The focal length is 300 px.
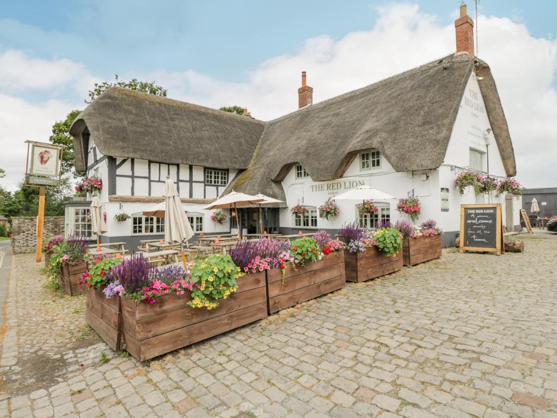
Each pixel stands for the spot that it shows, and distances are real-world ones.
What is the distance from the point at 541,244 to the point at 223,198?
12.5 meters

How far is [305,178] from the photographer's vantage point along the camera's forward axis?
569 inches

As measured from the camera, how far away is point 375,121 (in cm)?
1220

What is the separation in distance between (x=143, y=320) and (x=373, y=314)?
10.3 ft

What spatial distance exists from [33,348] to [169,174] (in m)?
11.2

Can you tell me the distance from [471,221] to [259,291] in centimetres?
858

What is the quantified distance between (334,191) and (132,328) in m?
11.0

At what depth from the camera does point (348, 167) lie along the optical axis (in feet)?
42.6

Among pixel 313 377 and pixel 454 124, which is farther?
pixel 454 124

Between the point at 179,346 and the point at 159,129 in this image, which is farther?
the point at 159,129

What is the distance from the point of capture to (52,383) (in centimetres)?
299

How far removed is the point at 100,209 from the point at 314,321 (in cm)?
810

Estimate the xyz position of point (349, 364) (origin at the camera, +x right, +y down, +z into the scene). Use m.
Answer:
(0.73, 1.60, 3.12)

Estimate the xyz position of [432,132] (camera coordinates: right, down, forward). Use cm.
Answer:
(516, -256, 1016)

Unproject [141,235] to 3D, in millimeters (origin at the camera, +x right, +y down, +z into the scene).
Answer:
(-6000, 1174, 13344)

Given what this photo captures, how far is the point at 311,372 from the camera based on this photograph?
9.86 feet

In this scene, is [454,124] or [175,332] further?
[454,124]

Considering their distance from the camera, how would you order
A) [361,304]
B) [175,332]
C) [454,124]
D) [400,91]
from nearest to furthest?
[175,332] < [361,304] < [454,124] < [400,91]

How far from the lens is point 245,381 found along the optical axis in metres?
2.91

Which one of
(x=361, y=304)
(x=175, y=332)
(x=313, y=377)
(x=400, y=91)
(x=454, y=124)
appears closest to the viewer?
(x=313, y=377)

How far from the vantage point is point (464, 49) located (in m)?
12.7

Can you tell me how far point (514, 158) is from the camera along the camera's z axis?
14.9m

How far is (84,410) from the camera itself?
8.41ft
